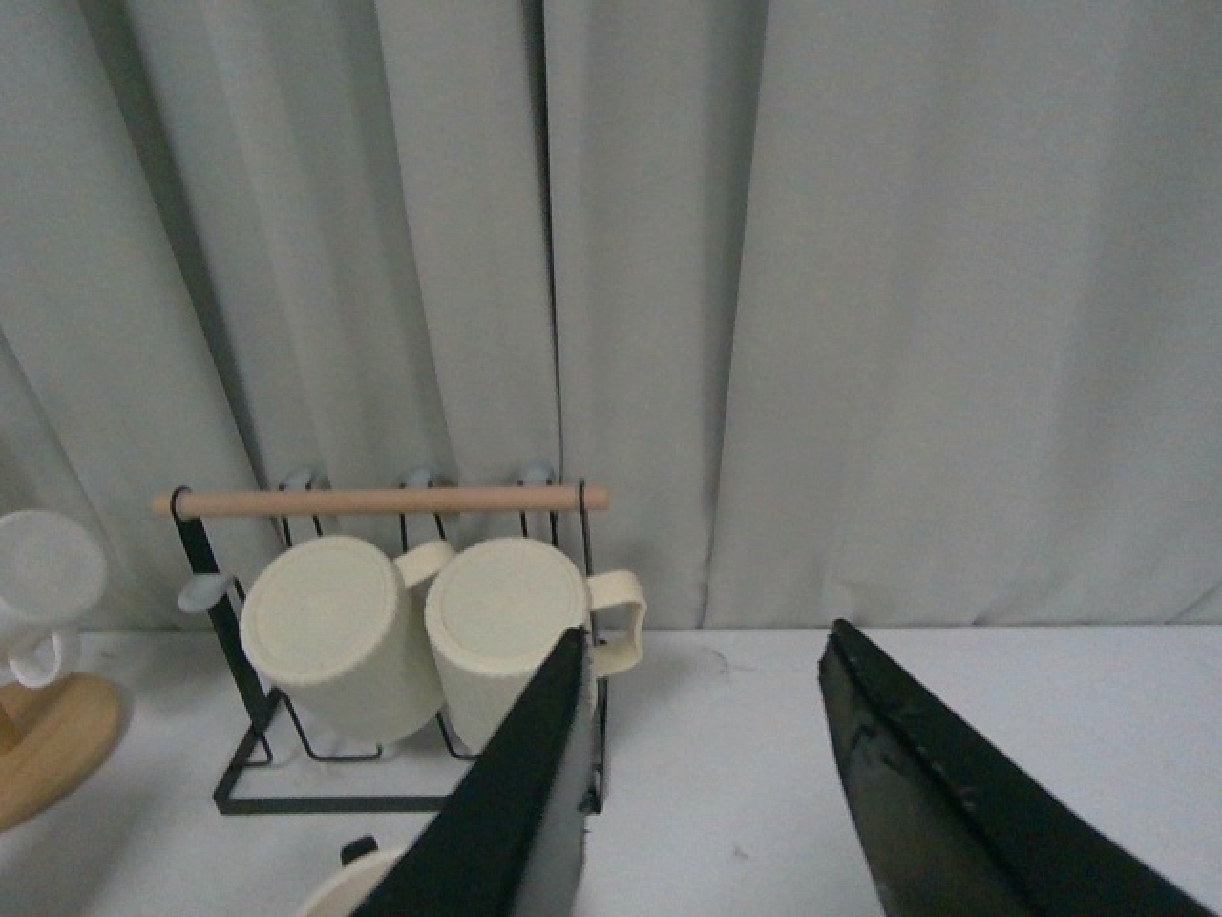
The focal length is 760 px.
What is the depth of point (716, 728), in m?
0.482
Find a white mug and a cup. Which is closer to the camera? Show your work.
White mug: at (52, 564), depth: about 40.3 cm
Cup: at (506, 597), depth: about 35.0 cm
Depths: 35.0 < 40.3
Closer to the camera: cup
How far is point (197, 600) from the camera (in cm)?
35.8
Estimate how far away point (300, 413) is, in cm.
46.7
